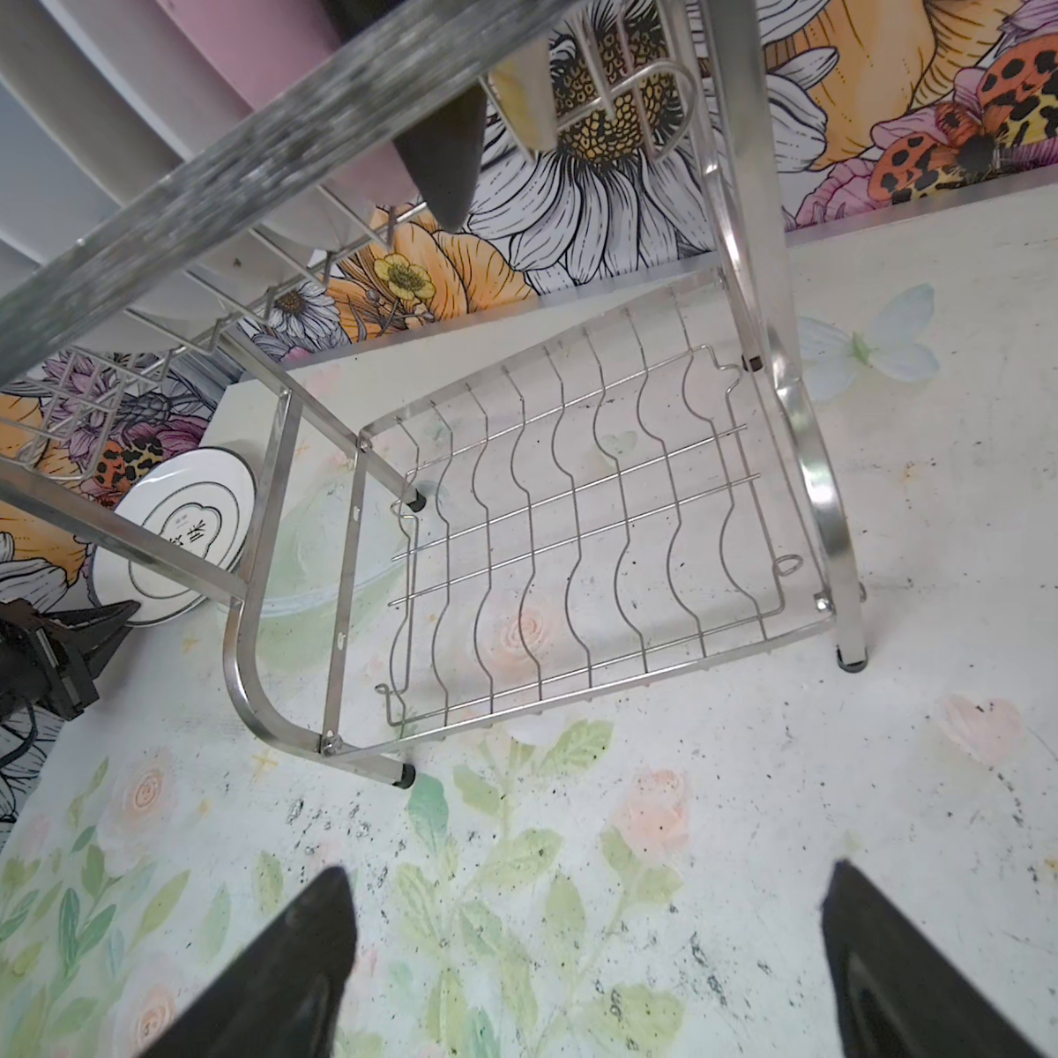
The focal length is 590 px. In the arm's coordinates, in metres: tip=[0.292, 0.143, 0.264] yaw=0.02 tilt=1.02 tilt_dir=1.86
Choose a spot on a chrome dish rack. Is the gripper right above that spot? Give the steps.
Chrome dish rack: at (606, 487)
Where the gripper would land: (791, 903)
Gap right in the image ≈ -0.098 m
Gap up in the image ≈ 0.259 m
Image right, in the arm's axes = (cos(yaw), sin(yaw)) = (cos(0.02), sin(0.02)) = (1.000, 0.020)
Image up, in the arm's axes = (-sin(yaw), cos(yaw)) = (-0.020, 1.000)
Move = gap right * image right + gap up * image up = -0.098 * (1.000, 0.020) + 0.259 * (-0.020, 1.000) = (-0.103, 0.257) m
Target = tip + move = (0.292, 0.143) + (-0.103, 0.257) = (0.189, 0.400) m
Distance to move = sqrt((-0.103)^2 + 0.257^2) = 0.277 m
Lined up (within 0.02 m)? 0.277 >= 0.02, so no
